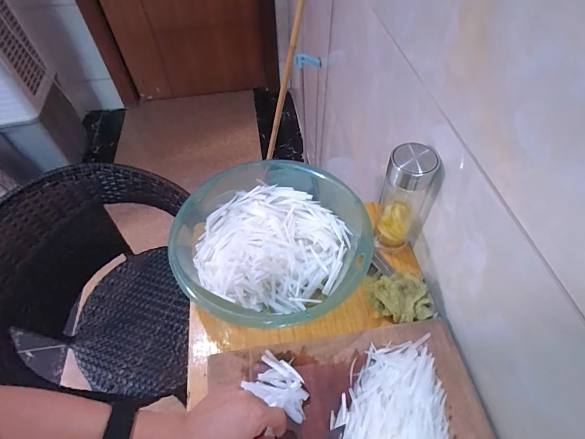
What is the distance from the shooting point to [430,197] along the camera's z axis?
53.6cm

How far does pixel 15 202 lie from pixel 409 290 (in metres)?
0.842

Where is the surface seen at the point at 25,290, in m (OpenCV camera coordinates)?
(-0.602, 0.160, 0.784)

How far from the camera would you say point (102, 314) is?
3.090ft

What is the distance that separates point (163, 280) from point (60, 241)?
273 millimetres

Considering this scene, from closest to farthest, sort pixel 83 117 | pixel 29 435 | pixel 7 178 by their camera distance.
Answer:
pixel 29 435, pixel 7 178, pixel 83 117

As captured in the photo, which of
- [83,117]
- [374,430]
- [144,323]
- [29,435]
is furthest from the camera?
[83,117]

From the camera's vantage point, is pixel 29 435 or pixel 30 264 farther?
pixel 30 264

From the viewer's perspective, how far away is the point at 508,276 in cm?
38.6

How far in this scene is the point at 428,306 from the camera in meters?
0.533

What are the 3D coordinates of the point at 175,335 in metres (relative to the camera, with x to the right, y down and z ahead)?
(-0.301, 0.298, 0.896)

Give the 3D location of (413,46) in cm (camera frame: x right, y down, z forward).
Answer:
(18.6, -26.7, 53.6)

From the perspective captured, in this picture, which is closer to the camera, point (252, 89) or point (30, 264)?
point (30, 264)

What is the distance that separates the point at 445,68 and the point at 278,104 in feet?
2.440

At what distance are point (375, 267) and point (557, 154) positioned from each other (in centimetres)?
34.3

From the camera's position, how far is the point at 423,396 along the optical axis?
438 mm

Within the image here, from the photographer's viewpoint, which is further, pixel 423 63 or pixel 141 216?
pixel 141 216

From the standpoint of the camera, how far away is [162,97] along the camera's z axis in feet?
7.652

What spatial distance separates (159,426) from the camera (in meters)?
0.355

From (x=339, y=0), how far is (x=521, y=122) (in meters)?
0.762

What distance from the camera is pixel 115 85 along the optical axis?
213.4cm

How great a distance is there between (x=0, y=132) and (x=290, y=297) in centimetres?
156.5

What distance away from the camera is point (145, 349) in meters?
0.878
